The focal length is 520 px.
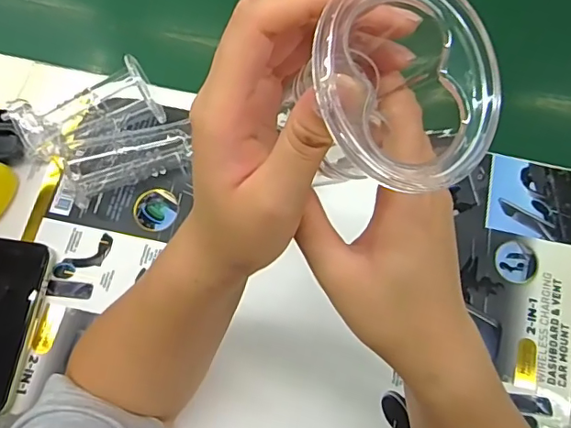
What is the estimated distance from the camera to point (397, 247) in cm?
21.9

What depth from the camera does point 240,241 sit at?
215 mm

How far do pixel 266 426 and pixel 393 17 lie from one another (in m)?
0.376

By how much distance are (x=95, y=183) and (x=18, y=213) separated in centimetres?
7.9

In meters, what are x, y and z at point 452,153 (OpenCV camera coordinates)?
(0.057, -0.020, 0.177)

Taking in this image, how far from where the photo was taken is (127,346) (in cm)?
31.7

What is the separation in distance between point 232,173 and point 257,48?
0.153 feet

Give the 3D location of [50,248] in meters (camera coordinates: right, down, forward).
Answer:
(-0.215, 0.033, 0.483)

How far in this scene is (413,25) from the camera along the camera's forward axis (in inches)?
7.60

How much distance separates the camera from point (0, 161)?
50.3 centimetres

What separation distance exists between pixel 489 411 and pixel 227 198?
198 millimetres

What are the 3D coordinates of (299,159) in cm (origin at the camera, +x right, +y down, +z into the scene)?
(0.6, -2.0, 18.9)

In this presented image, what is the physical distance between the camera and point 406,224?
21.8cm

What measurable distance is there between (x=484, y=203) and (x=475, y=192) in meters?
0.014

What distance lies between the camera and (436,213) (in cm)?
22.5

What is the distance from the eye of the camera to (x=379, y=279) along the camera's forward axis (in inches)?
8.84

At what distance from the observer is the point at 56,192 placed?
0.507 meters

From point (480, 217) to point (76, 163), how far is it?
39.3 centimetres
